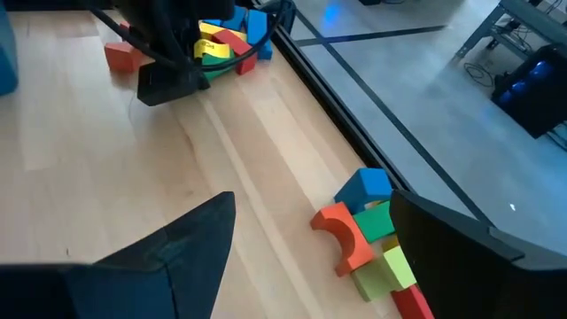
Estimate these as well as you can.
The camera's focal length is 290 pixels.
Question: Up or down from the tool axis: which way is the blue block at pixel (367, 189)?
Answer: Down.

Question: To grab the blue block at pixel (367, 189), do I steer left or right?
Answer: Right.

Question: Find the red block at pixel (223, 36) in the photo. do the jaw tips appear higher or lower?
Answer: Lower.

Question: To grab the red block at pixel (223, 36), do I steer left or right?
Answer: Left.

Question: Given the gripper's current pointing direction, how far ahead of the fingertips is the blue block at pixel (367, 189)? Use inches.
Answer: 5.7 inches.

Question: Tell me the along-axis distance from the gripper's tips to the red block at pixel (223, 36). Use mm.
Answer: 332 millimetres.

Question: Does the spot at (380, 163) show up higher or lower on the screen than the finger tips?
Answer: Higher.

